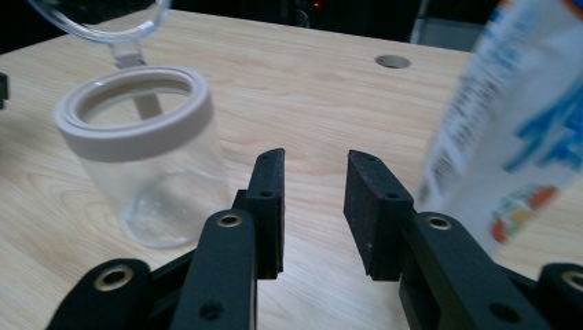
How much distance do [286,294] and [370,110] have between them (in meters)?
0.220

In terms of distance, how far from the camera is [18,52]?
466 mm

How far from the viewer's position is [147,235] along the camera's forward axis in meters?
0.190

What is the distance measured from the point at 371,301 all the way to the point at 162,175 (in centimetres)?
13.5

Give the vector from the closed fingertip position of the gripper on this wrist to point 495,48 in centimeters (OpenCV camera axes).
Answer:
(7.0, -5.1, 0.2)

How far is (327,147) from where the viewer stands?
0.905 feet

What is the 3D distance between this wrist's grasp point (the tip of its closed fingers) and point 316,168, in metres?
0.143

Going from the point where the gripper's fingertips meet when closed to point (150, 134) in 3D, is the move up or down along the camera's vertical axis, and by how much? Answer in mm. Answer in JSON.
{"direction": "up", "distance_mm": 21}

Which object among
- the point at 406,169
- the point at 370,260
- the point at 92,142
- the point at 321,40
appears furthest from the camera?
the point at 321,40

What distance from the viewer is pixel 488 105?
0.109 meters

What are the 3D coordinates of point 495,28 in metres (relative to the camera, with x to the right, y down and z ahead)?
(0.082, -0.055, 0.119)

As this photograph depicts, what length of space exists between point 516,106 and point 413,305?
7.5 centimetres

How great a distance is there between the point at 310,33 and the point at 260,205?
0.503m

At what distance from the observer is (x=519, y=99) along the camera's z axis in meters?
0.096

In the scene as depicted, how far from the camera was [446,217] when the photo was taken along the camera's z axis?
0.071m

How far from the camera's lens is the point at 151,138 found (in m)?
0.141

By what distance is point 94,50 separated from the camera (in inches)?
18.55

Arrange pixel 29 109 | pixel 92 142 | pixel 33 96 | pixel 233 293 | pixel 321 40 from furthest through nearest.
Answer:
pixel 321 40 → pixel 33 96 → pixel 29 109 → pixel 92 142 → pixel 233 293

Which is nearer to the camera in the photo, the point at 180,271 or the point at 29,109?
the point at 180,271

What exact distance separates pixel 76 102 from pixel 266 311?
154 mm

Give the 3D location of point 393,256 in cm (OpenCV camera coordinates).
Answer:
(2.7, 2.4, 7.8)

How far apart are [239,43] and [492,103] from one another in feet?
1.459

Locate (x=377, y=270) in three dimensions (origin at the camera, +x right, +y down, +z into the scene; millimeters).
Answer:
(23, 28, 79)

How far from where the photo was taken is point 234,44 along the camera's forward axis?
0.481 metres

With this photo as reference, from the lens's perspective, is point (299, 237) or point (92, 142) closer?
point (92, 142)

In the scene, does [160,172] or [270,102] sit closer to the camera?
[160,172]

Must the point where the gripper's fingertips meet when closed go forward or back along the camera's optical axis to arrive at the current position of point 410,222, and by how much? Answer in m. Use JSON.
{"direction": "back", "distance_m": 0.039}
